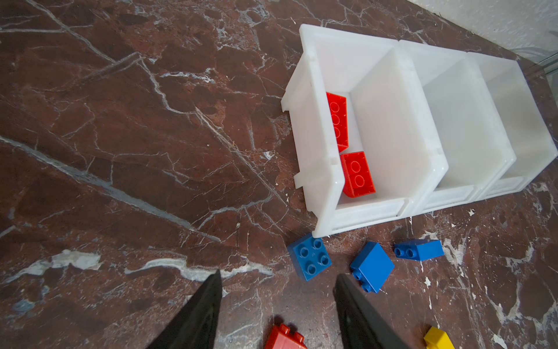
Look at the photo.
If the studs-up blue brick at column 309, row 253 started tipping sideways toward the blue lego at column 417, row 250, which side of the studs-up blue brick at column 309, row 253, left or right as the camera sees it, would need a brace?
right
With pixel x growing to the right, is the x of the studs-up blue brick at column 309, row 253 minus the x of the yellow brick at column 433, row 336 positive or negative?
negative
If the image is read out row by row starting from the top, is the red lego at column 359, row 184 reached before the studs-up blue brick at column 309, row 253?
yes
